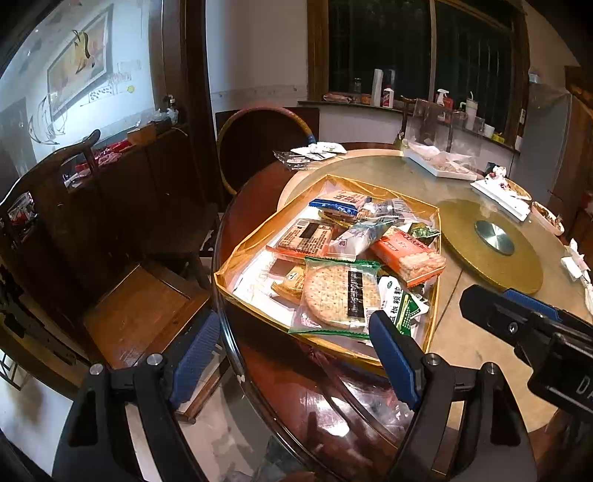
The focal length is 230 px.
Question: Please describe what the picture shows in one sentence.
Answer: The picture shows an indoor room in which a tray of assorted packaged snacks rests on a round table, with wooden chairs nearby and black mechanical grippers in the foreground.

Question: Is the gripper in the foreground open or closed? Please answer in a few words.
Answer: The gripper is open.

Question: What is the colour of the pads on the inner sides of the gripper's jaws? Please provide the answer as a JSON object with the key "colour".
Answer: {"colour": "blue"}

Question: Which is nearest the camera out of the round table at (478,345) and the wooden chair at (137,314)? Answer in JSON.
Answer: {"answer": "round table"}

